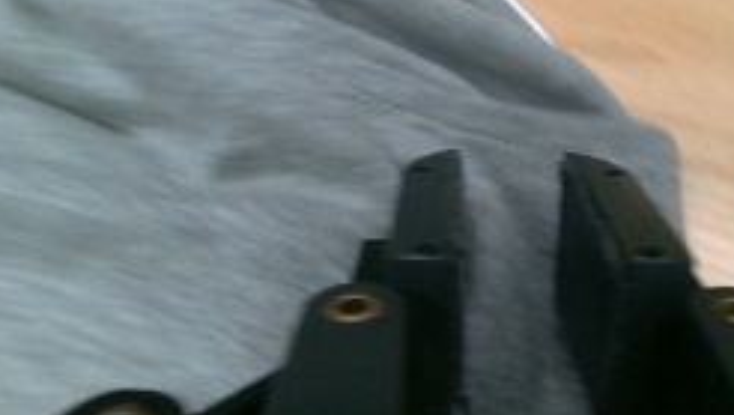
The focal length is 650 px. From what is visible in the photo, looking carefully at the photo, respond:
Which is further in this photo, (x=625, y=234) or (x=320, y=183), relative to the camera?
(x=320, y=183)

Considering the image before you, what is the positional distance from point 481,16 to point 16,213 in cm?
8.3

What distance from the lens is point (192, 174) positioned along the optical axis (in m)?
0.111

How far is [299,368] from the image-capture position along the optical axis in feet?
0.207

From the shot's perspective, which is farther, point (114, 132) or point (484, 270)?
point (114, 132)

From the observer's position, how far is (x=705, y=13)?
0.138 meters

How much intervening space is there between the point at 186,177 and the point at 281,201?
17 millimetres

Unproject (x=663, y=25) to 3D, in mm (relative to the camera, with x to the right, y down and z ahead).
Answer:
(67, -41, 138)

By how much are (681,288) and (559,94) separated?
0.051 meters

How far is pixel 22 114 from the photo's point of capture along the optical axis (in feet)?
0.392

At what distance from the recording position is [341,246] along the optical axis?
101 mm

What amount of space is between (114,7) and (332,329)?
0.301ft

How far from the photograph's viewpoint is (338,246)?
101 mm

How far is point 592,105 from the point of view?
0.362 feet

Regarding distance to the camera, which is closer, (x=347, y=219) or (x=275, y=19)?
(x=347, y=219)

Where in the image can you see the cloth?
(52, 129)

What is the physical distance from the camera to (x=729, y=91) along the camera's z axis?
131 millimetres

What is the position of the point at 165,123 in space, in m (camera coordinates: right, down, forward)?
(-0.034, -0.014, 0.116)
